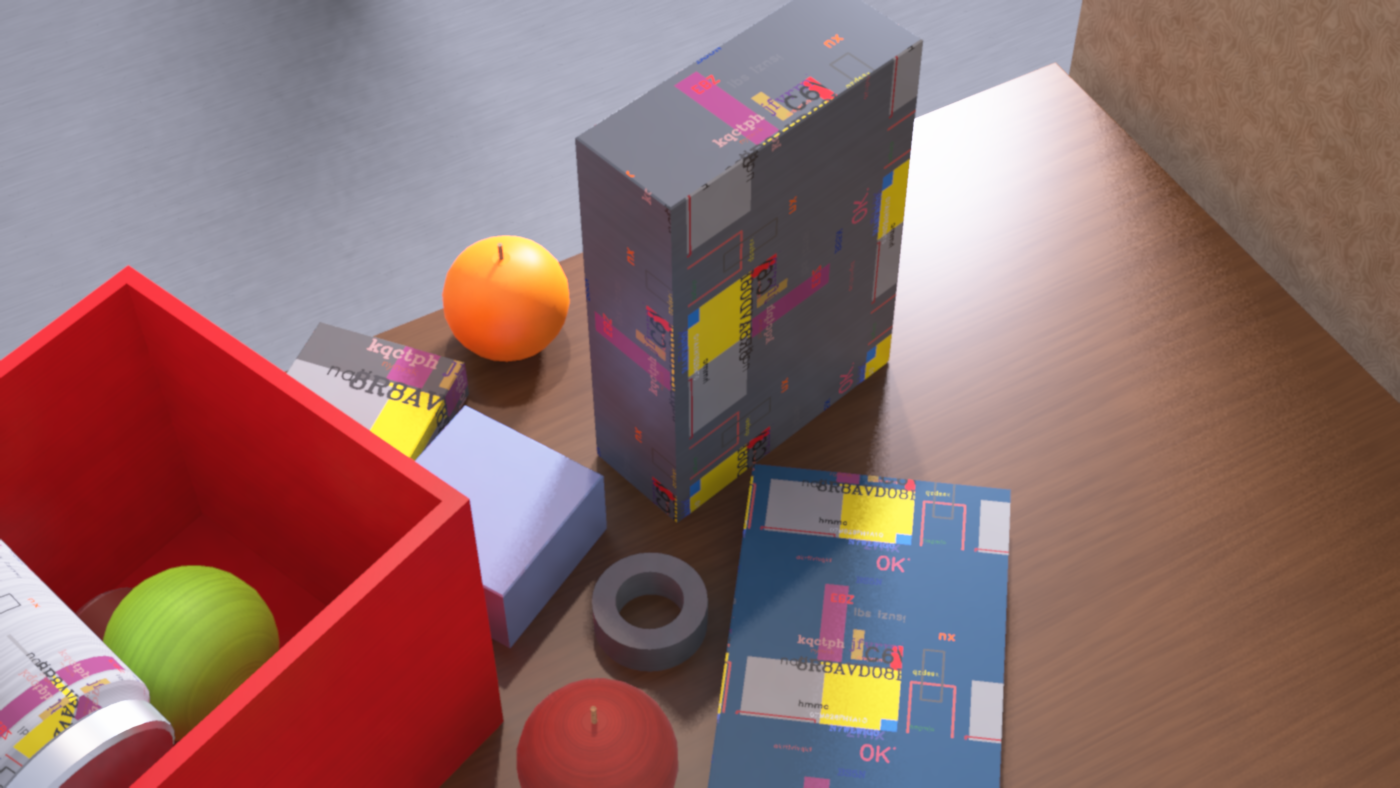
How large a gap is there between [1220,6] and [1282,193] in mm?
106

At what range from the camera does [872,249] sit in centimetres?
96.7

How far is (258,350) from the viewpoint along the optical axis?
2063 mm

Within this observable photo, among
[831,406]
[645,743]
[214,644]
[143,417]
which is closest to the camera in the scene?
[214,644]

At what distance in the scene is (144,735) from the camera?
2.357ft

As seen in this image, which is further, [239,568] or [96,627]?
[239,568]

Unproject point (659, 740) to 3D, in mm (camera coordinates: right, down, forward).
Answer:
(-17, 146, 851)

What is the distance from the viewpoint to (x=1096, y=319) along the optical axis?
1.073 m

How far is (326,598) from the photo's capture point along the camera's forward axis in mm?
948

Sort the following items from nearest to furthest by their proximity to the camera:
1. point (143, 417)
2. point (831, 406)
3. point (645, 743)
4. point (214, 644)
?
point (214, 644) < point (645, 743) < point (143, 417) < point (831, 406)

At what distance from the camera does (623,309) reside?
903 millimetres

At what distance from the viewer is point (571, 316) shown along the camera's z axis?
107.5 cm

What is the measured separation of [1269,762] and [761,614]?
0.237 m

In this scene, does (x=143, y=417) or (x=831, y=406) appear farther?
(x=831, y=406)

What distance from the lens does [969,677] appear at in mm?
904

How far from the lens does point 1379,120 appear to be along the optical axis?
1.000 metres

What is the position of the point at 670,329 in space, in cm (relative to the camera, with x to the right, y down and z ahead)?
(-1.3, -2.8, 87.9)

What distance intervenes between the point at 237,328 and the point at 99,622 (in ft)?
4.022

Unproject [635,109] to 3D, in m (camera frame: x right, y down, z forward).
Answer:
(-0.027, -0.121, 0.858)

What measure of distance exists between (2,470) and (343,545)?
0.147 metres

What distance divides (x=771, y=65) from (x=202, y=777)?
14.98 inches

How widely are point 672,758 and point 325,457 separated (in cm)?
19.4

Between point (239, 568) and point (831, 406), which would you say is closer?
point (239, 568)
